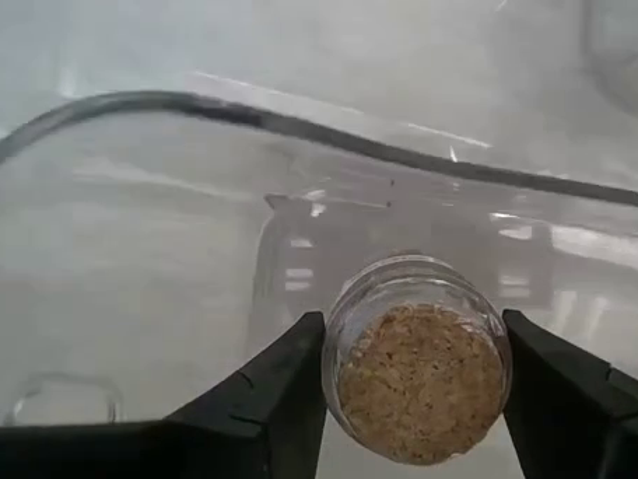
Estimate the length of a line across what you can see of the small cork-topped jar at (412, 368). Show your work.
Real size: about 4.2 cm
Edge pixels: (372, 450), (459, 275)
Apparent size = sqrt((459 - 372)^2 + (450 - 275)^2) = 195 px
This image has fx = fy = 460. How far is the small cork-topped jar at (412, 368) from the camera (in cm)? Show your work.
Distance from the camera = focal length * real size / apparent size = 460 * 4.2 / 195 = 9.9 cm
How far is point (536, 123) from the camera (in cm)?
15.3
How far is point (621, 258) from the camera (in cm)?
16.0
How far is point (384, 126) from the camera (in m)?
0.156
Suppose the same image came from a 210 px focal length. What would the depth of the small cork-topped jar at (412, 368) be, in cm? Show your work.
Distance from the camera = focal length * real size / apparent size = 210 * 4.2 / 195 = 4.5 cm
